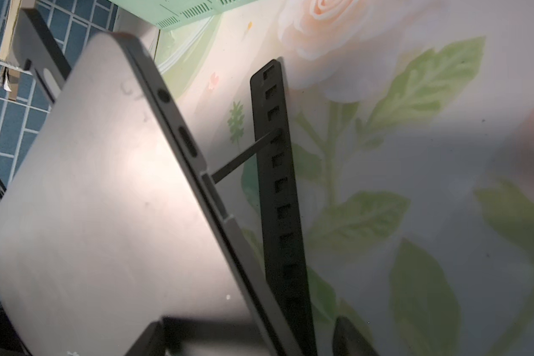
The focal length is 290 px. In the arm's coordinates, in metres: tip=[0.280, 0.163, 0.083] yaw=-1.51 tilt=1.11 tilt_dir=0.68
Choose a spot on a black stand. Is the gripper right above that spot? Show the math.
Black stand: at (275, 167)
Where the gripper would land: (241, 329)
Gap right in the picture ≈ -0.041 m, after correcting for the viewing angle (in raw pixels, the point is right of the landing spot)
Gap up in the picture ≈ 0.081 m
Picture right, in the arm's axes = (cos(yaw), sin(yaw)) = (cos(-1.51), sin(-1.51)) = (0.061, -0.998)
Picture up, in the arm's axes = (-sin(yaw), cos(yaw)) = (0.998, 0.061)
Move = gap right × picture right + gap up × picture up = -0.041 × (0.061, -0.998) + 0.081 × (0.998, 0.061) = (0.078, 0.046) m
New position = tip + move = (0.280, 0.163) + (0.078, 0.046) = (0.358, 0.209) m
Distance to move = √(0.078² + 0.046²) = 0.091 m
Lined up (within 0.02 m)? 0.091 ≥ 0.02, so no
